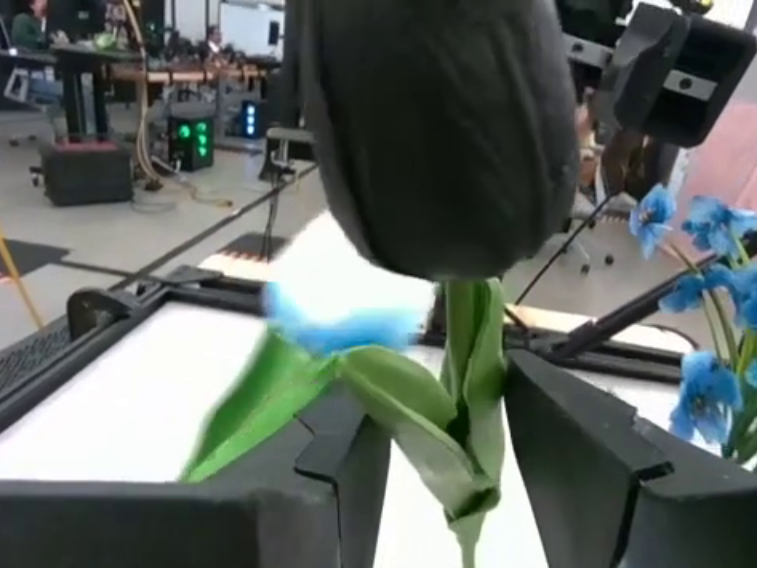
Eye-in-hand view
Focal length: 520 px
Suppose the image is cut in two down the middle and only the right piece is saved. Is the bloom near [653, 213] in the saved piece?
yes
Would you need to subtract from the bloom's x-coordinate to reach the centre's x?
yes
